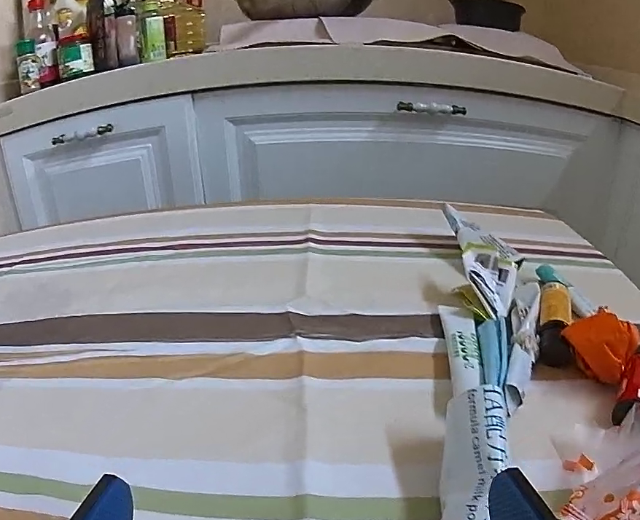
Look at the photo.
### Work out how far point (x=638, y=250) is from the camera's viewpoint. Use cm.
69.7 cm

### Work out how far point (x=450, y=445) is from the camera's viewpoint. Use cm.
16.2 cm

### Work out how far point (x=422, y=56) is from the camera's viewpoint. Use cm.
65.9 cm

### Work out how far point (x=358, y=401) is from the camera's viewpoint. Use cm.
20.9 cm

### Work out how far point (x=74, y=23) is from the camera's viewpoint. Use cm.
72.9 cm

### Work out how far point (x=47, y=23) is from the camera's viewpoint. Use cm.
67.1 cm

